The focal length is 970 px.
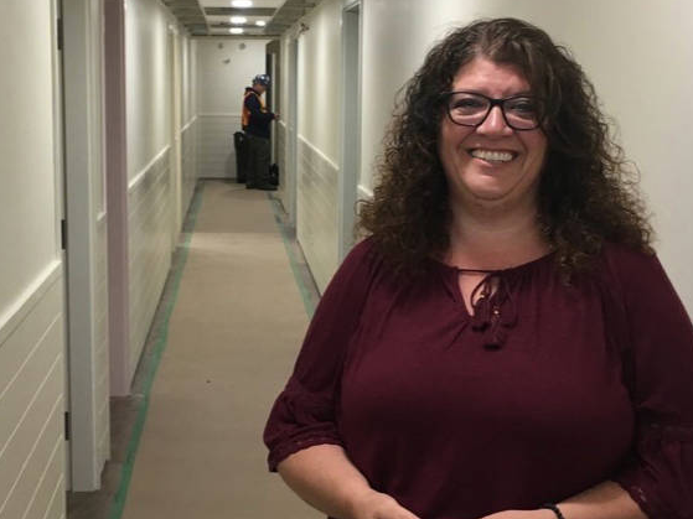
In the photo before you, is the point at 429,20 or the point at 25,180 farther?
the point at 429,20

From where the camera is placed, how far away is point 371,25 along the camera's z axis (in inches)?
204

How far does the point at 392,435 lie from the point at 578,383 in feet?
0.87

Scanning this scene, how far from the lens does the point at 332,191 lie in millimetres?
6506

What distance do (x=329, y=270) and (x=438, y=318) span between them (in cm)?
521

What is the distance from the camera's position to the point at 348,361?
149cm

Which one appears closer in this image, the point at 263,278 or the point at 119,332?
the point at 119,332

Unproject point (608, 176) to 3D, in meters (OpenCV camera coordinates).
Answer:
(0.39, -0.13, 1.51)

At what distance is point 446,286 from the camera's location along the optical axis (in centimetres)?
145

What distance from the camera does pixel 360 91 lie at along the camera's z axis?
18.4 feet

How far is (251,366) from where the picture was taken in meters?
5.56

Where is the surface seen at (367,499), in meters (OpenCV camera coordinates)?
(0.03, 0.34, 1.37)

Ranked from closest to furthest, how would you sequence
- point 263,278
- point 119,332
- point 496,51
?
point 496,51, point 119,332, point 263,278

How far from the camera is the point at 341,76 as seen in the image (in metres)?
6.32

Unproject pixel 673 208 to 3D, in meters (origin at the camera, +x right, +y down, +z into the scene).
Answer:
(0.57, -0.09, 1.76)

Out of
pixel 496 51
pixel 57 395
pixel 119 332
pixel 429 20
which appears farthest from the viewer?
pixel 119 332

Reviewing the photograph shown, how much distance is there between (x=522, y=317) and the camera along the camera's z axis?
138cm

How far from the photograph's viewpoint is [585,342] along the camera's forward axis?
4.45 ft

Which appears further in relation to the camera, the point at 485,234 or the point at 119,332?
the point at 119,332

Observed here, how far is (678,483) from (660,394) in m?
0.12

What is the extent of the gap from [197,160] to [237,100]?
56.2 inches

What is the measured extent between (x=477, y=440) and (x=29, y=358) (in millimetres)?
1580

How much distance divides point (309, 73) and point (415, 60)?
5065 millimetres
